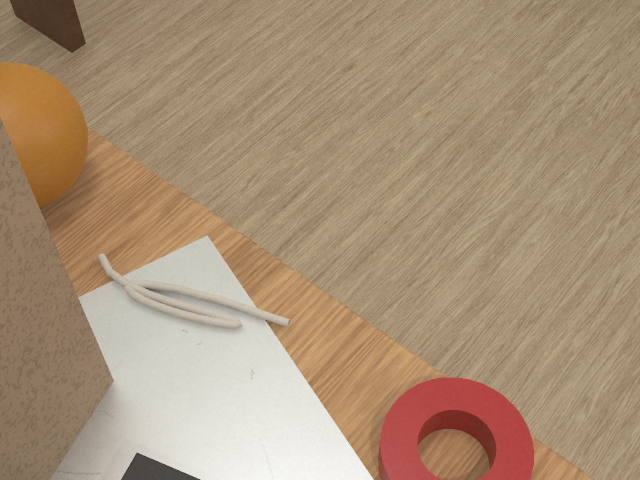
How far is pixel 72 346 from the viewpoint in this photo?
1.140 feet

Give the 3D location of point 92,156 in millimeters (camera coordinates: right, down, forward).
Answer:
(-124, -46, 477)

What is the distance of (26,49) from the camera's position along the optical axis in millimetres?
1831

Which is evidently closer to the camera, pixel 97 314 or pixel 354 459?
pixel 354 459

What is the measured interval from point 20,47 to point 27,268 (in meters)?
1.677

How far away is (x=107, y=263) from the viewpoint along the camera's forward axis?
1.406 feet

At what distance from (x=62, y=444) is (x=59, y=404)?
2.4cm

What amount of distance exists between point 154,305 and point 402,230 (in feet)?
3.760

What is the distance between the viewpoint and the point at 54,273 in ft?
1.039

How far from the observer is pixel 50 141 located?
1.354 ft

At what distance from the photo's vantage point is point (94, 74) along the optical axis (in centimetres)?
178.4

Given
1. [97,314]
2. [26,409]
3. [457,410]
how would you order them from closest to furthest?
1. [26,409]
2. [457,410]
3. [97,314]

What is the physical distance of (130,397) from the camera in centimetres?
38.9

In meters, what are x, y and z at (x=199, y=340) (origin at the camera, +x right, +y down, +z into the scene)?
(-0.056, 0.047, 0.407)

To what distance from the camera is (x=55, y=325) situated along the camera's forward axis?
0.329 meters

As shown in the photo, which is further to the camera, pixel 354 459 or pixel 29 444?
pixel 354 459

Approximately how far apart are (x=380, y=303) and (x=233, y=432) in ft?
3.534

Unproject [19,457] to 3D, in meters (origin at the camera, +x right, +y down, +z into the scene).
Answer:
(-0.116, 0.084, 0.337)

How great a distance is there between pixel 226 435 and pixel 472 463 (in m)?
0.106

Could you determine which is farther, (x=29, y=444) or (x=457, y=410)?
(x=457, y=410)

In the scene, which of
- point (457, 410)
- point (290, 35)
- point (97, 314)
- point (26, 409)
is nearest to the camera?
point (26, 409)

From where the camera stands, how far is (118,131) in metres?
1.687

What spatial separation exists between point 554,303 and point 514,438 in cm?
113.0
